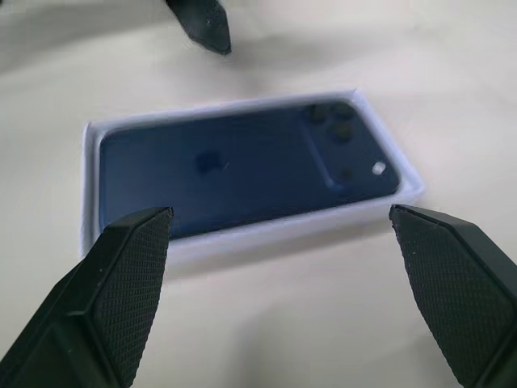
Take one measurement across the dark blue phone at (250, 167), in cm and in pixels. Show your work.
True span ≈ 16.7 cm
Edge pixels: (100, 192), (380, 147)
Apparent span = √((380 − 100)² + (192 − 147)²) = 284 px
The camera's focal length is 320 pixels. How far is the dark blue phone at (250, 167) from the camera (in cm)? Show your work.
Distance = focal length × true span ÷ apparent span = 320 × 16.7 ÷ 284 = 18.8 cm
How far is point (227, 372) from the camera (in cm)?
12.0
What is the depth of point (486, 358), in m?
0.06
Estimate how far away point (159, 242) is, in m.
0.08
